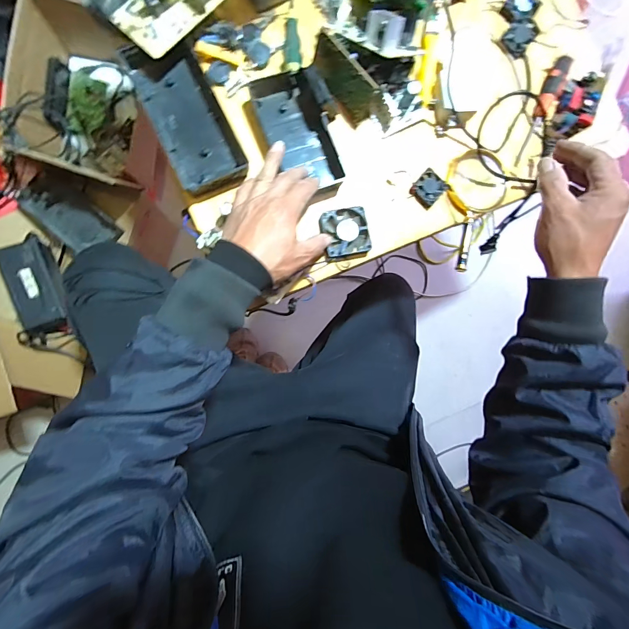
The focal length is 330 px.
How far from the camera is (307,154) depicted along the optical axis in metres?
0.439

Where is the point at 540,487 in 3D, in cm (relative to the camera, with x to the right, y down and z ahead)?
(21.8, 16.6, 32.1)

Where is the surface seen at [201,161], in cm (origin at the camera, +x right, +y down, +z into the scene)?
(-14.1, -19.0, 41.6)

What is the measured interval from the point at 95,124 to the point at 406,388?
38.66 inches

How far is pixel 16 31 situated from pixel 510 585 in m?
1.208

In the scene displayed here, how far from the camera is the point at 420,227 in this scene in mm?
466

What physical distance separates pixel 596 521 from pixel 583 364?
13.7cm

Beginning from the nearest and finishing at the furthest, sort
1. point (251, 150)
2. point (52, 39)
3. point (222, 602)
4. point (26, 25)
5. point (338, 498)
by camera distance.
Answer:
point (222, 602) → point (338, 498) → point (251, 150) → point (26, 25) → point (52, 39)

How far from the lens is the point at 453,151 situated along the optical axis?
1.548 feet

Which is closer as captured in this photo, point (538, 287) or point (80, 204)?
point (538, 287)

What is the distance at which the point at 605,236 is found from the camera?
1.074ft

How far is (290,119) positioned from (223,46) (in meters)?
0.116

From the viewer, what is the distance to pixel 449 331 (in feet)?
3.427

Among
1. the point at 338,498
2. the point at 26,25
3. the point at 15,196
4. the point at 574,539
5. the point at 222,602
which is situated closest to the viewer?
the point at 222,602

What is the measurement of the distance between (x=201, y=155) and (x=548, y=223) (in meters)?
0.404

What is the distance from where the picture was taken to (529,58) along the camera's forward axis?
491 millimetres

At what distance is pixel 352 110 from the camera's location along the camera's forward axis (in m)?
0.443

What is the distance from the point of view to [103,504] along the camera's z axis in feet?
0.805

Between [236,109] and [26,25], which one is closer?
[236,109]

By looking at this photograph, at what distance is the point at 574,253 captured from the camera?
13.23 inches

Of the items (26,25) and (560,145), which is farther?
(26,25)

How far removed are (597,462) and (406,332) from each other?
1.144 ft

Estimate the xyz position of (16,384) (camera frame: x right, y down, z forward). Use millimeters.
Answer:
(-570, 134, 638)
